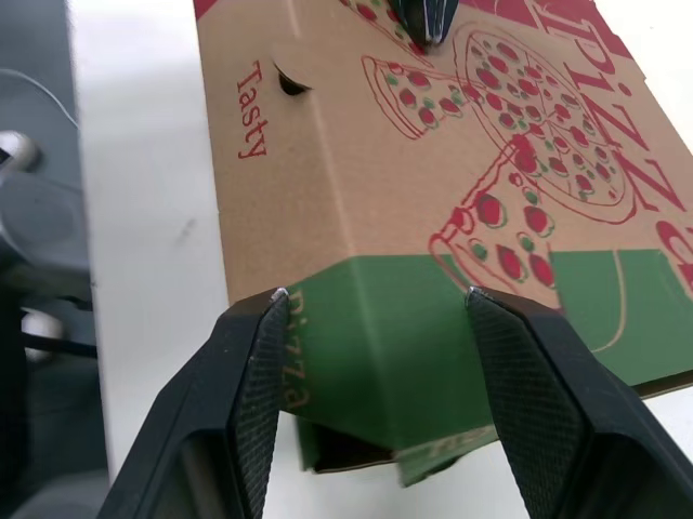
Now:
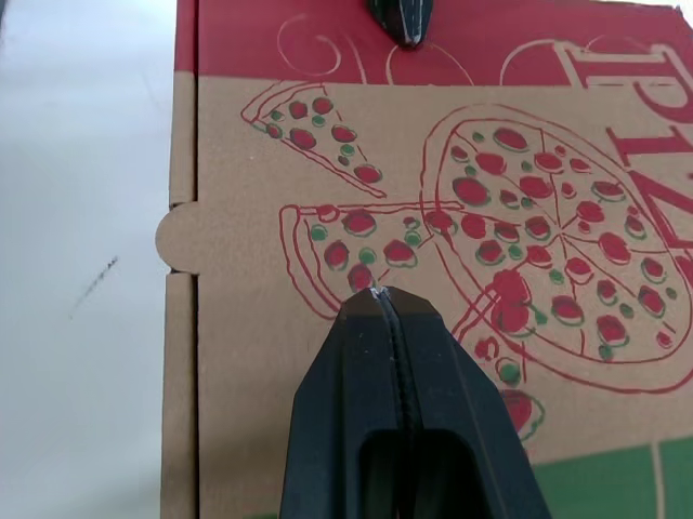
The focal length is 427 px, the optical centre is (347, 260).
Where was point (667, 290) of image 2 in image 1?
[610, 167]
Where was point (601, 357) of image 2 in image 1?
[580, 198]
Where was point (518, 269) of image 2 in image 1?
[525, 135]
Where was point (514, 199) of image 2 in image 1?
[516, 91]
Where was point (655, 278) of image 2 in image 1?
[603, 159]
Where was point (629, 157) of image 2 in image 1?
[579, 84]
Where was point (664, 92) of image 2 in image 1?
[592, 50]
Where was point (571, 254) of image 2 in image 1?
[555, 134]
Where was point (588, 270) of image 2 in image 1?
[566, 146]
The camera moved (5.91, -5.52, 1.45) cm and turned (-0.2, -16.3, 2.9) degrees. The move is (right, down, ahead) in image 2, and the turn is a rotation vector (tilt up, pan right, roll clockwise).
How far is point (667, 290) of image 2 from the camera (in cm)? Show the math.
In image 1: (610, 167)
Lens distortion: small
With the camera's turn undone = (610, 167) rotated by (0.2, 16.3, -2.9) degrees = (813, 120)
Shift in y = 120 - 290 = -170 px
Pixels from centre = 120 - 260 = -140 px
Depth = (focal length * move down - pixels from centre * move ahead) / shift = (427 * (-5.52) - (-140) * 1.45) / (-170) = (-2357.04 - (-203)) / (-170) = -2154.04 / (-170) = 12.7 cm
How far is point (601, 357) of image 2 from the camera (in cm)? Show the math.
In image 1: (580, 198)
Lens distortion: small
With the camera's turn undone = (580, 198) rotated by (0.2, 16.3, -2.9) degrees = (768, 163)
Shift in y = 163 - 357 = -194 px
Pixels from centre = 163 - 260 = -97 px
Depth = (focal length * move down - pixels from centre * move ahead) / shift = (427 * (-5.52) - (-97) * 1.45) / (-194) = (-2357.04 - (-140.65)) / (-194) = -2216.39 / (-194) = 11.4 cm
